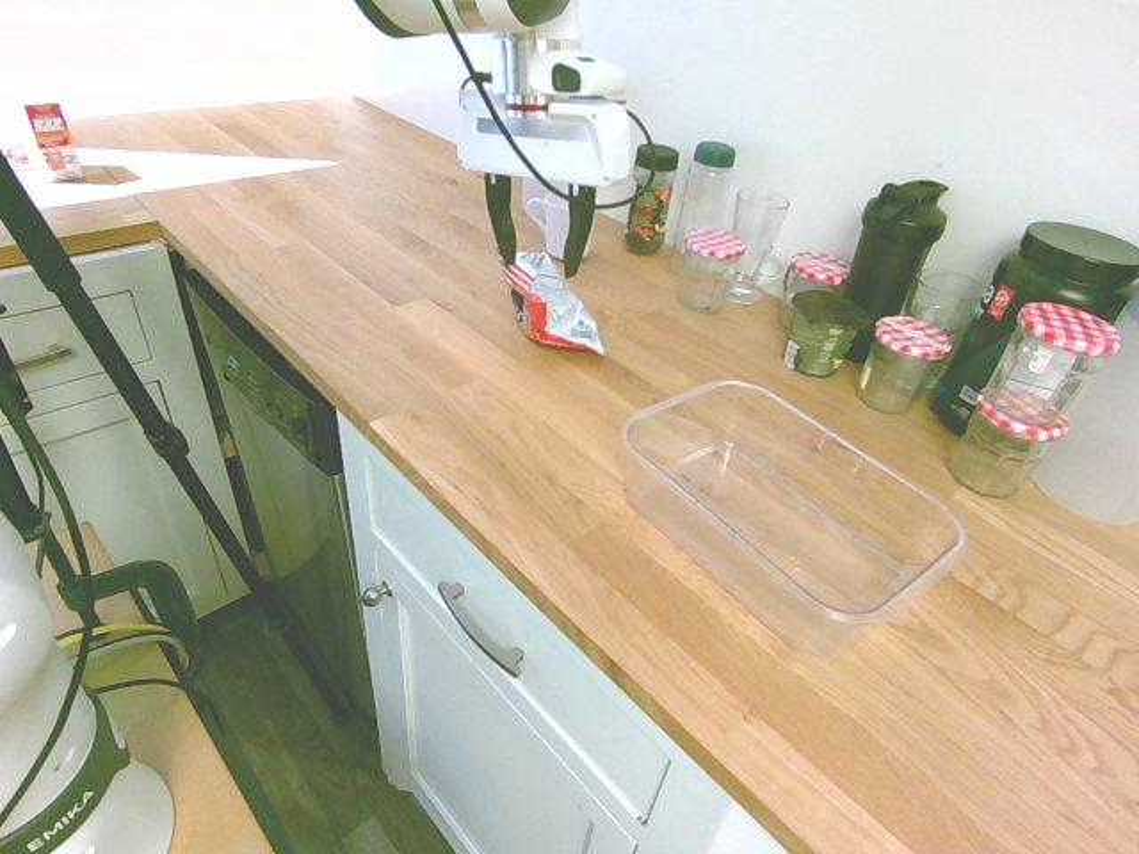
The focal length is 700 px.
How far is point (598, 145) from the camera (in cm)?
64.2
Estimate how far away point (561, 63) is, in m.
0.620
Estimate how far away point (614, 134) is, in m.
0.642
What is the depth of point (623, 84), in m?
0.651
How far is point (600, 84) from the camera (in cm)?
62.2
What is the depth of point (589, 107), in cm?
62.8
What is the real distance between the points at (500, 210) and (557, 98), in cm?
14.6
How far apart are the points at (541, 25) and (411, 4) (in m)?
0.117
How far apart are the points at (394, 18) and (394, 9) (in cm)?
1.0
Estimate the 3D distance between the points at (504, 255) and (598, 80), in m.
0.218
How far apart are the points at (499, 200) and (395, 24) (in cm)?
19.8
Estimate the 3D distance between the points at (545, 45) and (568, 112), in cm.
5.9
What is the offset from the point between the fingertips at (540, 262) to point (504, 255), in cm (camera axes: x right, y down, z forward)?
-4.0, -1.1, 1.2
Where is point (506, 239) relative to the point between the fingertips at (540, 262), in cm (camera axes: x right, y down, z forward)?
-3.7, -2.7, 0.4
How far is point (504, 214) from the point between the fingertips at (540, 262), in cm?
6.3
